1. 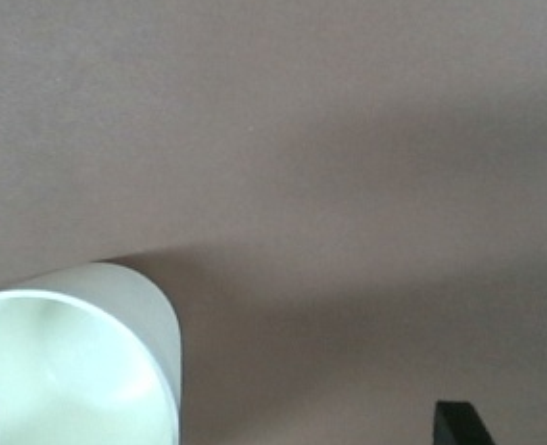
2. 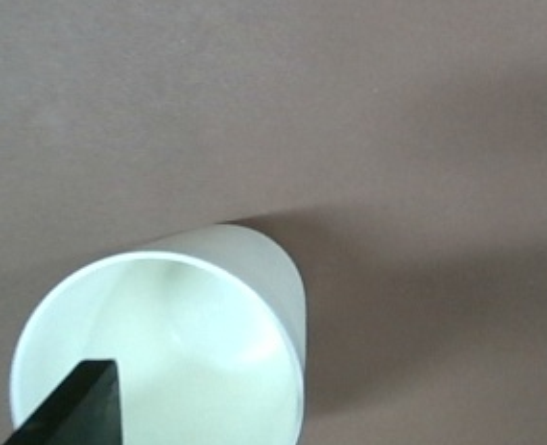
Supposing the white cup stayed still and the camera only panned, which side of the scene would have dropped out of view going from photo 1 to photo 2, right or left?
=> right
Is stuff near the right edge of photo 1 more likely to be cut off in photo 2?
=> yes
